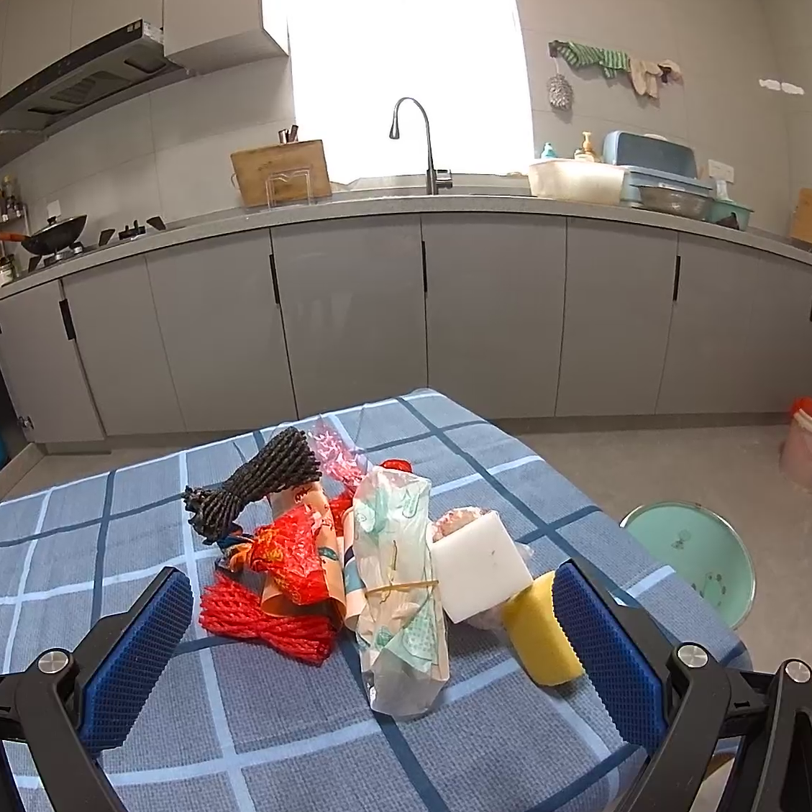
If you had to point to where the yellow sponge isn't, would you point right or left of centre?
left
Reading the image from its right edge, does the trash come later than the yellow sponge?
yes
